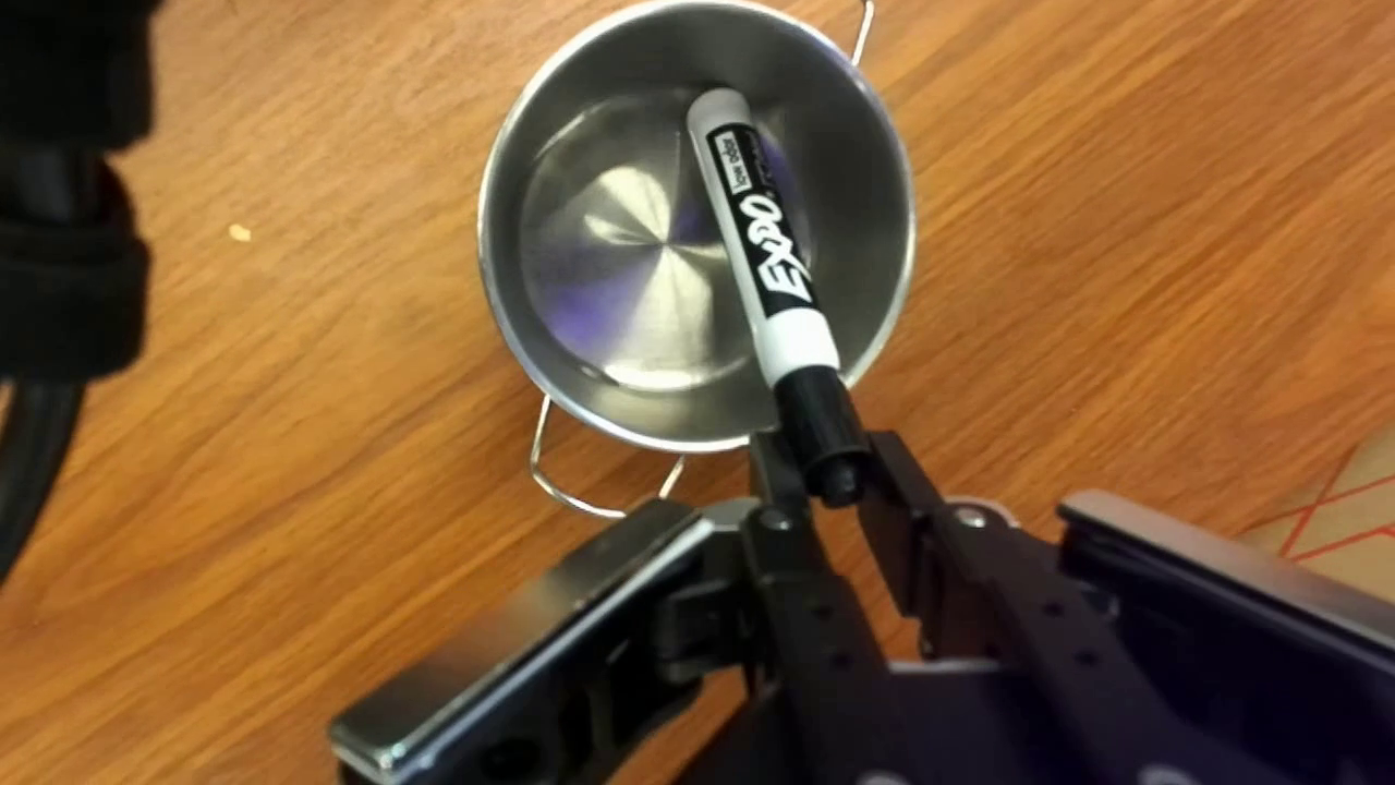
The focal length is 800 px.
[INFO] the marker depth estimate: 16.6cm
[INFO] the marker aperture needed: 1.6cm
